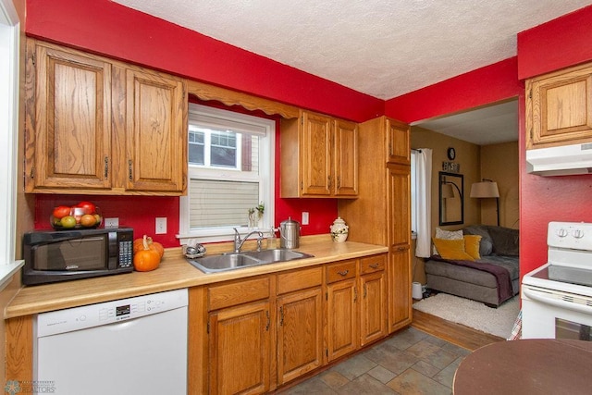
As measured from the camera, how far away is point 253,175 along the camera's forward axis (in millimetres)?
2615

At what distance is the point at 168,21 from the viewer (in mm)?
1846

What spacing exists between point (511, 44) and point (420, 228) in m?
2.42

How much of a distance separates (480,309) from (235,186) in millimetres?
3308

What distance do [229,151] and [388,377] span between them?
7.39 ft

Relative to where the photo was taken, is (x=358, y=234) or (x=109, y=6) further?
(x=358, y=234)

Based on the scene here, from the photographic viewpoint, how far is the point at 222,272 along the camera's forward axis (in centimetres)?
167

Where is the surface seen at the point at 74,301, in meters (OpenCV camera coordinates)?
(-0.99, 0.46, 1.24)

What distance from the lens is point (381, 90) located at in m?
2.97

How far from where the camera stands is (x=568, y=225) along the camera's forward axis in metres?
1.86

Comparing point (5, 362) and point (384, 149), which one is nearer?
point (5, 362)

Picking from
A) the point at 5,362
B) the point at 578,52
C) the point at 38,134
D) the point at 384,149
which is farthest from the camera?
the point at 384,149

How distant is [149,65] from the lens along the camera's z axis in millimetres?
1756

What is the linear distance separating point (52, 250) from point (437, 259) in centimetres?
422

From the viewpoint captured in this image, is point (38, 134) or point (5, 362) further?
point (38, 134)

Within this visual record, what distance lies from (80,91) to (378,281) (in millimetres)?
2614

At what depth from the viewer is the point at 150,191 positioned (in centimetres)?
175

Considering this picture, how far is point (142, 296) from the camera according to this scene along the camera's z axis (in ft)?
4.60

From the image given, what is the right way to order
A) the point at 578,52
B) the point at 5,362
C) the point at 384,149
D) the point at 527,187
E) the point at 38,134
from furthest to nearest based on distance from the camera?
1. the point at 384,149
2. the point at 527,187
3. the point at 578,52
4. the point at 38,134
5. the point at 5,362

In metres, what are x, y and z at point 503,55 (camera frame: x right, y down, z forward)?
(1.69, -1.16, 2.25)

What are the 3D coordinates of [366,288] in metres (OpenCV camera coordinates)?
(0.63, 0.80, 2.44)

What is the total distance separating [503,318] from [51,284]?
4.10 metres

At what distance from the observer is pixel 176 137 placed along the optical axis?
1.84 meters
